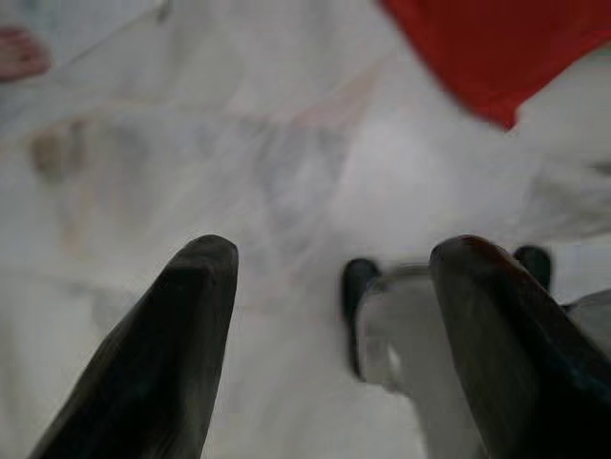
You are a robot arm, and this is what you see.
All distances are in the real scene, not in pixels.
The distance of point column 346, row 290 from point column 327, row 37 is about 41.2 cm.
The z-distance from the camera to point column 327, row 37 is 62.8 cm.
In camera coordinates, point column 267, row 443 has a depth of 63.9 cm.
The camera depth at point column 272, row 211 is 63.5 cm.
The distance separating point column 267, row 443 and point column 272, row 211 is roughly 38.4 cm.
Along the camera's viewing axis, point column 382, row 68 is 62.5 cm out.
